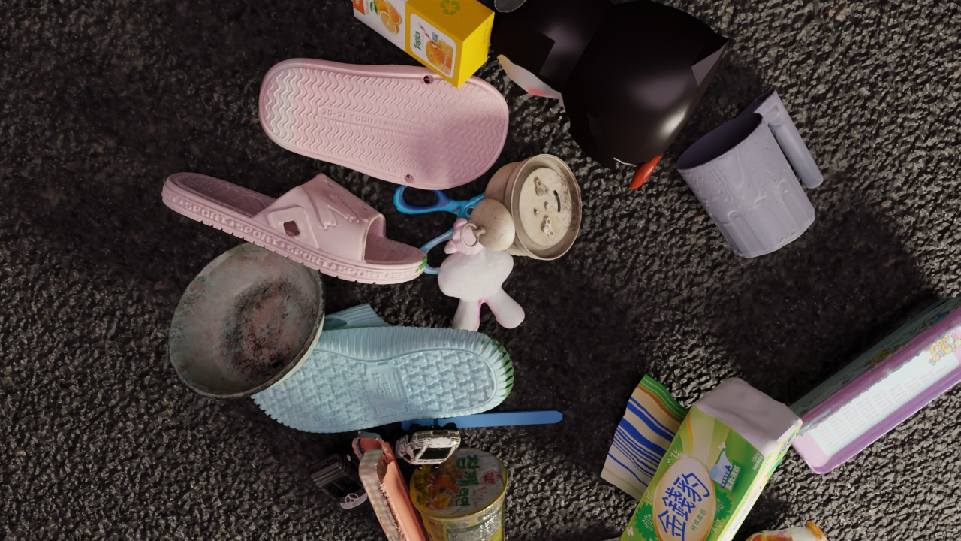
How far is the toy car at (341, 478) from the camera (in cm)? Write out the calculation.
Endpoints: (326, 457), (353, 508)
Physical span ≈ 5.8 cm
Span in pixels = sqrt((353 - 326)^2 + (508 - 457)^2) = 58 px
Focal length ≈ 690 px
Depth = focal length * physical span / span in pixels = 690 * 5.8 / 58 = 69.0 cm
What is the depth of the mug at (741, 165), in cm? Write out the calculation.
Endpoints: (719, 126), (798, 238)
Physical span ≈ 12.5 cm
Span in pixels = sqrt((798 - 719)^2 + (238 - 126)^2) = 137 px
Depth = focal length * physical span / span in pixels = 690 * 12.5 / 137 = 63.0 cm
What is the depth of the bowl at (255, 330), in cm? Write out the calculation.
Endpoints: (171, 321), (323, 320)
Physical span ≈ 13.9 cm
Span in pixels = sqrt((323 - 171)^2 + (321 - 320)^2) = 152 px
Depth = focal length * physical span / span in pixels = 690 * 13.9 / 152 = 63.1 cm
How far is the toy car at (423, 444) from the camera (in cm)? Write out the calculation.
Endpoints: (394, 447), (460, 442)
Physical span ≈ 6.5 cm
Span in pixels = sqrt((460 - 394)^2 + (447 - 442)^2) = 66 px
Depth = focal length * physical span / span in pixels = 690 * 6.5 / 66 = 68.0 cm
